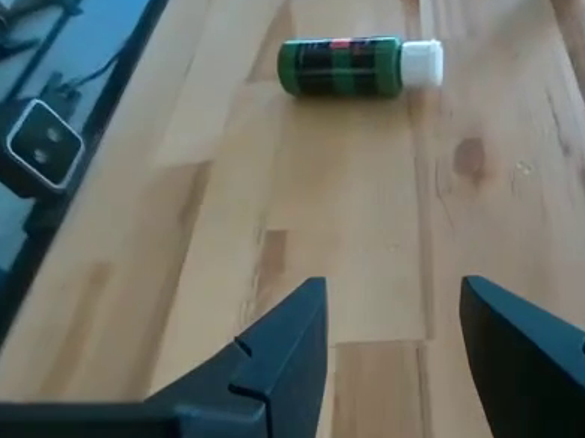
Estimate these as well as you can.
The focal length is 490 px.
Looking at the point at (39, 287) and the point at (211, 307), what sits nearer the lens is the point at (211, 307).
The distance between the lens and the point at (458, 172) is 9.8 inches.
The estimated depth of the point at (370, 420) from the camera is 7.6 inches.
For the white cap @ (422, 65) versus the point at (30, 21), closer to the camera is the white cap @ (422, 65).
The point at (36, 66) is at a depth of 88.3 inches.
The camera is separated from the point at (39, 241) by 12.4 inches.
